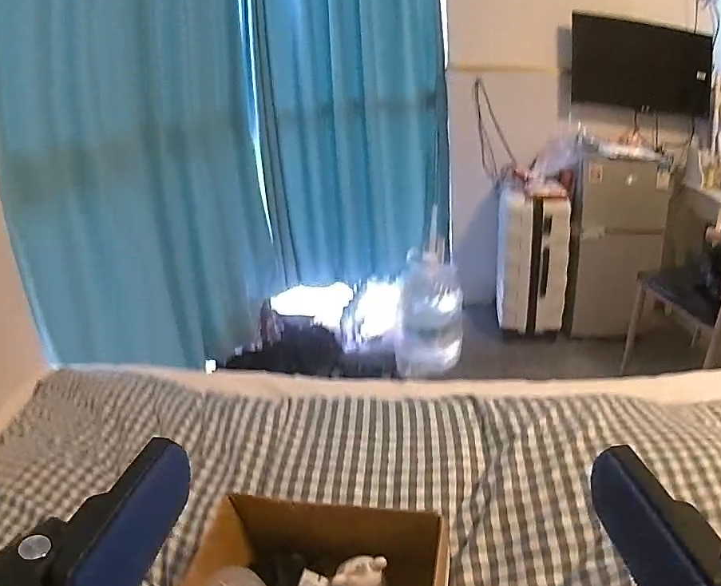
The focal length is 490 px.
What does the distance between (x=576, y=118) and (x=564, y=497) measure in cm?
202.0

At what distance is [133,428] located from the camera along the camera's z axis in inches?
27.09

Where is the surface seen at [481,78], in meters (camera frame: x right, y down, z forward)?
(0.544, -0.988, 2.061)

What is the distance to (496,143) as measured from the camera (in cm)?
216.1

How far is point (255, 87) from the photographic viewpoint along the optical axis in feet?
7.311

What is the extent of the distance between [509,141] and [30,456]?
2169mm

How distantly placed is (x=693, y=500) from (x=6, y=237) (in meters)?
1.211

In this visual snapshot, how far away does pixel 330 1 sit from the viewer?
205.5 cm

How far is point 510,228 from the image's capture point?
1.879 meters

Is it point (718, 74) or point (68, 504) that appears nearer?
point (68, 504)

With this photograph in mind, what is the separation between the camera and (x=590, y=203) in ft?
5.910

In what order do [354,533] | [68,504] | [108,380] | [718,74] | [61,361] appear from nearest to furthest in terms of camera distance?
1. [354,533]
2. [68,504]
3. [108,380]
4. [61,361]
5. [718,74]

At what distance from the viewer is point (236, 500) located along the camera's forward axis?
17.85 inches

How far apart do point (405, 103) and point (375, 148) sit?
262 mm

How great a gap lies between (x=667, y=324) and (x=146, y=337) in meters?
2.242

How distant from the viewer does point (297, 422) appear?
0.679 m

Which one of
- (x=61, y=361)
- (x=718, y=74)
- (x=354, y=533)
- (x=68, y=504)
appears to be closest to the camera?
(x=354, y=533)

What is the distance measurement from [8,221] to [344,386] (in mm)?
830

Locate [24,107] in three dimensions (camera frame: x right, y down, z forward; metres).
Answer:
(-0.802, -0.438, 0.905)

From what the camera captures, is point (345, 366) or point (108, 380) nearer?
point (108, 380)

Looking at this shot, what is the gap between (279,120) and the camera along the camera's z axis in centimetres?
232.0

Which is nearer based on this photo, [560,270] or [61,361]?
[61,361]

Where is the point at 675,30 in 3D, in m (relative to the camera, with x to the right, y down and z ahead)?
(1.422, -1.228, 1.688)
